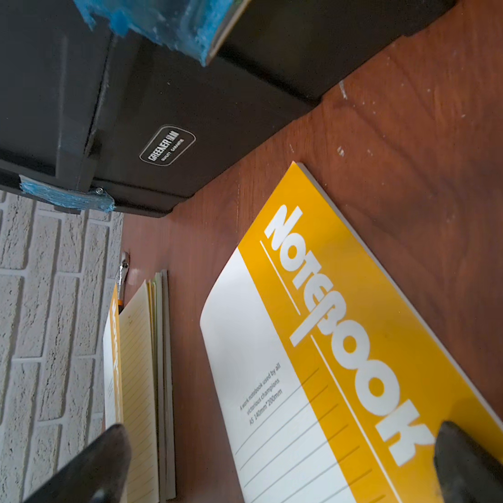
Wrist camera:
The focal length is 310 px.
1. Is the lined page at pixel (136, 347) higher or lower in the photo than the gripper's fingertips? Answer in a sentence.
The lined page at pixel (136, 347) is higher in the photo.
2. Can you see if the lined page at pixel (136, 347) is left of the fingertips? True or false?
True.
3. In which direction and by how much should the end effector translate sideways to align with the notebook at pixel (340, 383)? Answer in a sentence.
The left/right displacement of the notebook at pixel (340, 383) relative to the tool tip is 24mm to the right.
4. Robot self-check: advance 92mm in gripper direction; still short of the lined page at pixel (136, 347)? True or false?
True.
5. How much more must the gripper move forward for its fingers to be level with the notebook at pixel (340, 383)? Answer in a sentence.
Only counting the approach direction, the notebook at pixel (340, 383) is forward of the fingertip plane by 36mm.
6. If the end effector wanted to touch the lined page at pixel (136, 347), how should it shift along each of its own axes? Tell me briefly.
It's 161mm to the left, 132mm down and 197mm forward.
